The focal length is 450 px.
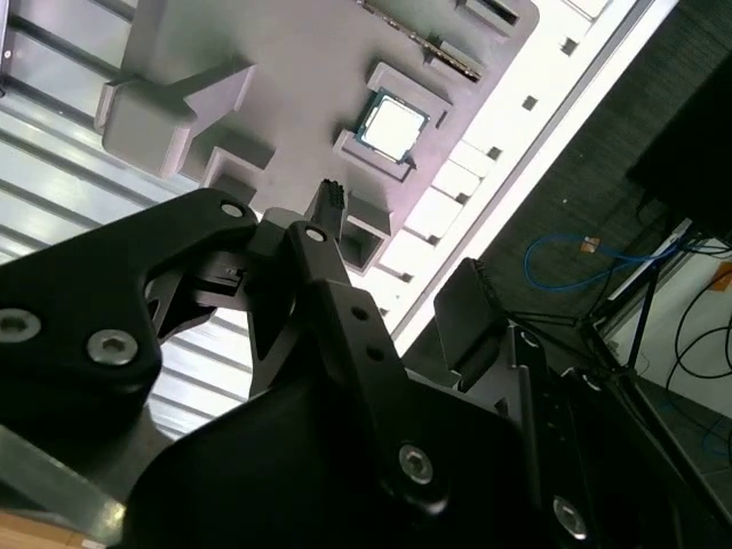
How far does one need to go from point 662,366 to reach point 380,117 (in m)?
1.493

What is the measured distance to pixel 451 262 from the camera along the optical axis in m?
0.372

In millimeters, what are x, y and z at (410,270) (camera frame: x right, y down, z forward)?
(37, -1, 376)

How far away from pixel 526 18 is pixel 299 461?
0.297 m

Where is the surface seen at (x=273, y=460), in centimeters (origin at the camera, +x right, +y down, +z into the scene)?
(-1.3, 2.6, 6.2)

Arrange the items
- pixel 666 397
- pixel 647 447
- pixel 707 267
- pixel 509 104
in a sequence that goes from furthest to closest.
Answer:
pixel 666 397 → pixel 707 267 → pixel 509 104 → pixel 647 447

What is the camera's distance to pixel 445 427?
8.1 centimetres

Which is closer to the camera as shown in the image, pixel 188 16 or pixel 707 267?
pixel 188 16

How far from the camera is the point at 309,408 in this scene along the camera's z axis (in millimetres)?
73

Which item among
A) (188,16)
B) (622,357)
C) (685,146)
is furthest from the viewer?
(622,357)

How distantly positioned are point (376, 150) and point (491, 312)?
0.660ft

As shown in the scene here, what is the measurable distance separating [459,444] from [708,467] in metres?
2.213

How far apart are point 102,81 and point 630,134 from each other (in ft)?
4.063

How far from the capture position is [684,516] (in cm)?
8.2

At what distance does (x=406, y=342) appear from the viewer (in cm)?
41.4

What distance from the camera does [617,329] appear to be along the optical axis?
1.296 metres

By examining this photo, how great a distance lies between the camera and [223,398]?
1.482ft

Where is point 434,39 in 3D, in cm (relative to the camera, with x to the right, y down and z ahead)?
(4.3, -14.6, 28.2)

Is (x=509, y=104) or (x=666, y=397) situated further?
(x=666, y=397)

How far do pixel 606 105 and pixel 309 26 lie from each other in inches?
43.03

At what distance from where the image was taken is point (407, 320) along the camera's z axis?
0.402 metres

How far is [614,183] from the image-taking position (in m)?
1.226
